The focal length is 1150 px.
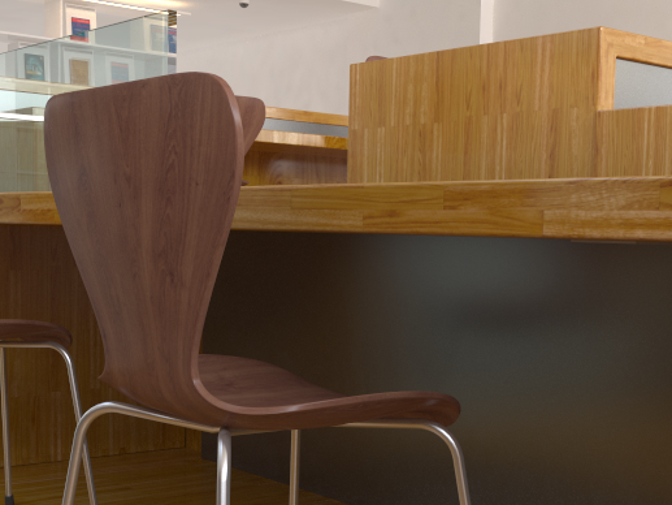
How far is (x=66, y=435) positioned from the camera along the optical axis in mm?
2765

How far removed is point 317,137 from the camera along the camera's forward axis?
471 centimetres

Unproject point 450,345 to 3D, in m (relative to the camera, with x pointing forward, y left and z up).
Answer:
(2.12, -0.21, -0.17)

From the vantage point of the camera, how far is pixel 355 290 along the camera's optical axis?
2344 millimetres

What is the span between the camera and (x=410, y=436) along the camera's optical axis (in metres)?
2.20

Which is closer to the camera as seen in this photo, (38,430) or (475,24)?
(38,430)

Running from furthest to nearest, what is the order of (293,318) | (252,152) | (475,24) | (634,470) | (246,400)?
(475,24)
(252,152)
(293,318)
(634,470)
(246,400)

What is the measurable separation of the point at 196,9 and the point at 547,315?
8.13 metres

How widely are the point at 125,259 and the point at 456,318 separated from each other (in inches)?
41.3

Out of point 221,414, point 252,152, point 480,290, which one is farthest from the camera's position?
point 252,152

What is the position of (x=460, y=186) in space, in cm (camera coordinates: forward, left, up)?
(105, -11, 6)

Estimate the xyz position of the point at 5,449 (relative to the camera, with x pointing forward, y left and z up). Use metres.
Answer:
(2.28, 0.64, -0.39)

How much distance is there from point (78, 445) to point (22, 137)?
5.37 ft

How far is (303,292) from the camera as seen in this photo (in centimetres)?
249

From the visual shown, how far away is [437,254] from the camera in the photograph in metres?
2.15

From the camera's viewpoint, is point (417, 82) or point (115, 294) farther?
point (417, 82)

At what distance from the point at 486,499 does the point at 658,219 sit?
1253 mm

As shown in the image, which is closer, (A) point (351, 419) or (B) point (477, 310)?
(A) point (351, 419)

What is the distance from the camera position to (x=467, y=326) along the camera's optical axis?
2.08 m

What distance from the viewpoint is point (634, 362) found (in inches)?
69.9

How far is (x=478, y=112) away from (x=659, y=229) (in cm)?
156

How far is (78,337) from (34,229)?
275 mm

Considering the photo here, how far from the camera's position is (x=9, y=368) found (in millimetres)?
2680
